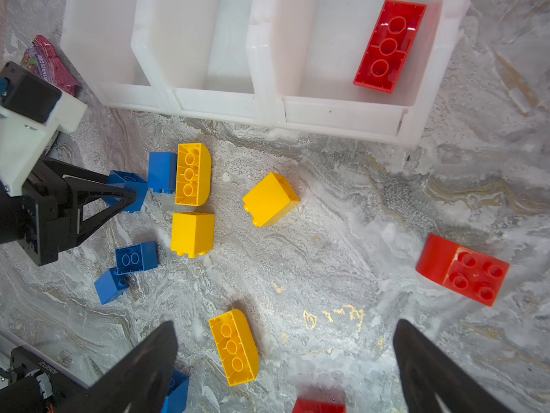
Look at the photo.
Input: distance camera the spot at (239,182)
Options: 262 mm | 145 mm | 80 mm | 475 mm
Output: 262 mm
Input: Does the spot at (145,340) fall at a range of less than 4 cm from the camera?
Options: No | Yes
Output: No
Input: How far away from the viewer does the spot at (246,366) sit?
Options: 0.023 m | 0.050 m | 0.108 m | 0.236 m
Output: 0.236 m
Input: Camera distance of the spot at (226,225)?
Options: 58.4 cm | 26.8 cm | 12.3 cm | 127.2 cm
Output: 26.8 cm
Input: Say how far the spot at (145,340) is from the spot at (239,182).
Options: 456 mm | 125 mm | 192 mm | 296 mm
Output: 192 mm
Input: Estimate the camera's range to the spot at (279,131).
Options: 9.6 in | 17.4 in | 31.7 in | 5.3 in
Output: 9.6 in
